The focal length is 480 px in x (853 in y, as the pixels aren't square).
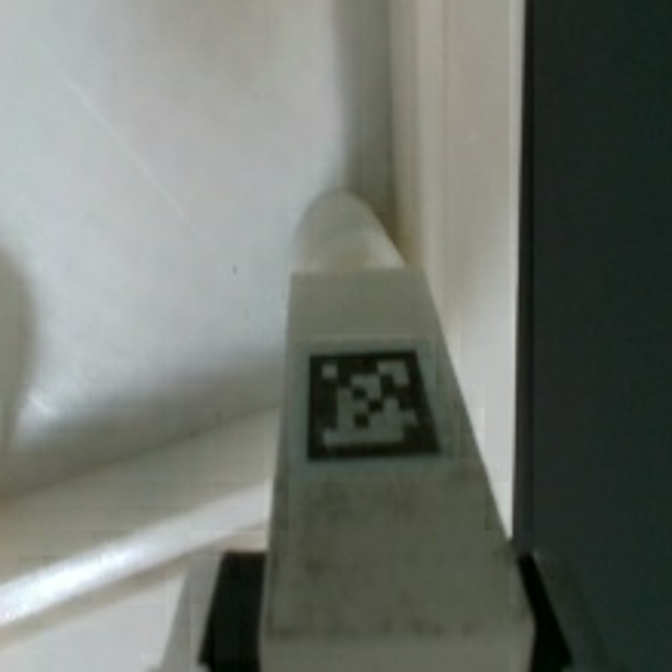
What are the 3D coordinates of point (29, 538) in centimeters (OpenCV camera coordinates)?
(-8.3, 3.1, 13.2)

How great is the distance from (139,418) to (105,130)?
48mm

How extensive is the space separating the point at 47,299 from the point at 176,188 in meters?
0.04

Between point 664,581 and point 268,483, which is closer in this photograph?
point 268,483

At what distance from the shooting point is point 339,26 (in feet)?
0.44

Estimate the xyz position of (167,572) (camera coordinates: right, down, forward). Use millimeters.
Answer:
(-45, 36, 131)

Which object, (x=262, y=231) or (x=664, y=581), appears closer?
(x=262, y=231)

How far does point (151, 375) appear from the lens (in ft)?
0.48

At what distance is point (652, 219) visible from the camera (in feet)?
0.55

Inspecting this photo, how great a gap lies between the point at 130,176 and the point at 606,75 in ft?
0.48

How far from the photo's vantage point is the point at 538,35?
0.15 meters

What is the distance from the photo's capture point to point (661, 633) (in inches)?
8.25

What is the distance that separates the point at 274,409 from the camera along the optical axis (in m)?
0.15

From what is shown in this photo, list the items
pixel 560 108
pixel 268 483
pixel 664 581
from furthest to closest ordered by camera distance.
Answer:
pixel 664 581 > pixel 560 108 > pixel 268 483

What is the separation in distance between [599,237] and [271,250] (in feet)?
0.36

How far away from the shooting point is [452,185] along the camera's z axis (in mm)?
122

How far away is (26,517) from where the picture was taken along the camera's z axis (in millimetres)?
138
